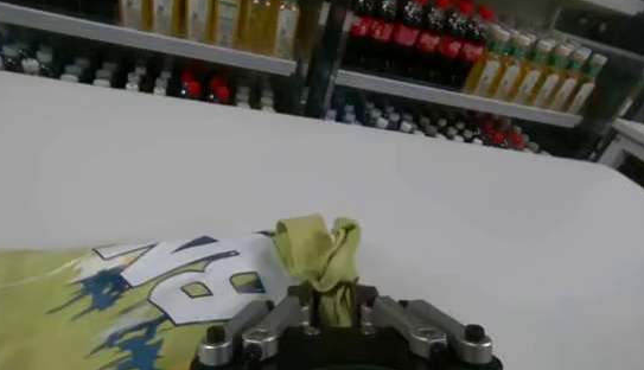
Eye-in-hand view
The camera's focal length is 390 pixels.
[request] Report the depth value at the spot at (11,222).
[A] 11.1 inches
[B] 3.7 inches
[C] 6.4 inches
[reply] A
[request] How much is the distance from the spot at (134,191) to the spot at (401,4)?
[A] 17.0 inches
[B] 77.2 inches
[C] 36.2 inches
[reply] C
[request] How do the spot at (167,59) and the spot at (134,191) compare, which is closer to the camera?
[A] the spot at (167,59)
[B] the spot at (134,191)
[reply] B
[request] Check if the spot at (26,288) is closer to camera than the spot at (401,4).
[A] Yes
[B] No
[reply] A
[request] How distant is the spot at (571,5) from the spot at (26,288)?
[A] 69.5 inches
[B] 38.3 inches
[C] 21.1 inches
[D] 126.1 inches
[reply] A
